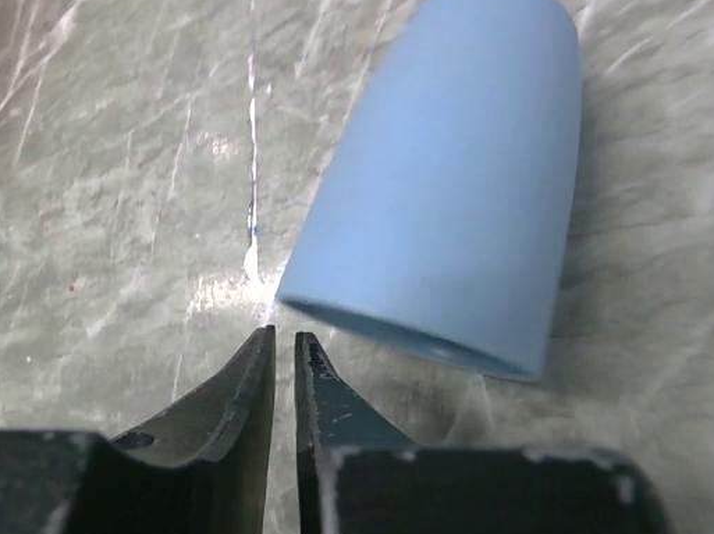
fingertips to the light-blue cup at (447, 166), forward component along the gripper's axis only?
approx. 23 mm
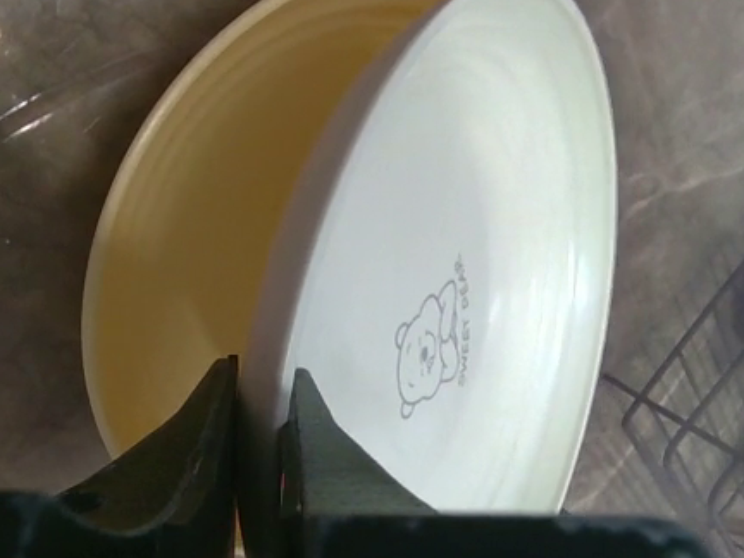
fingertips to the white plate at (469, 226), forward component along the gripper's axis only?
approx. 57 mm
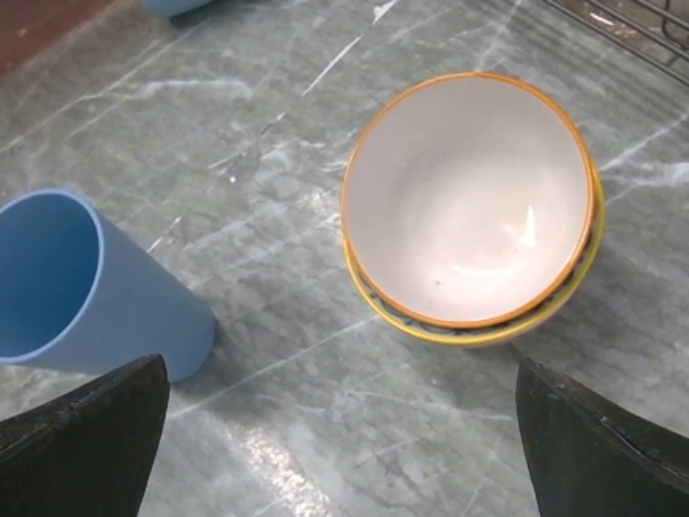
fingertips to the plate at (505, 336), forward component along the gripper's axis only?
approx. 78 mm
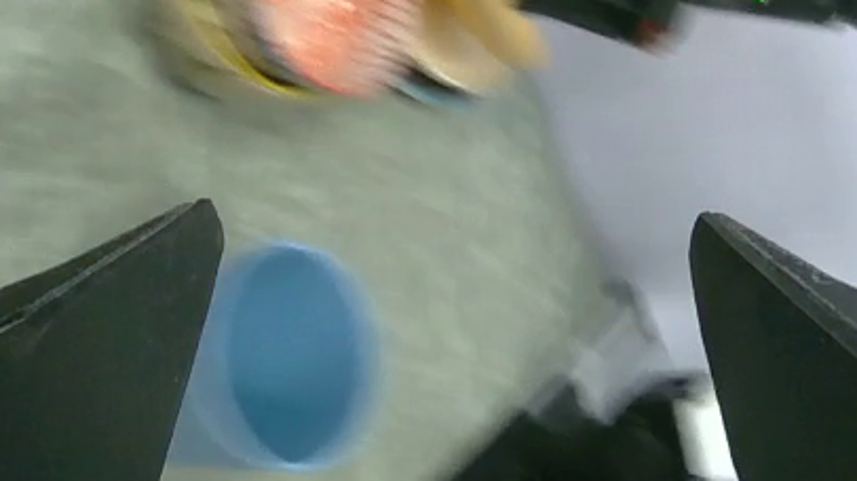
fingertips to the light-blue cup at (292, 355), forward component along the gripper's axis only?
approx. 73 mm
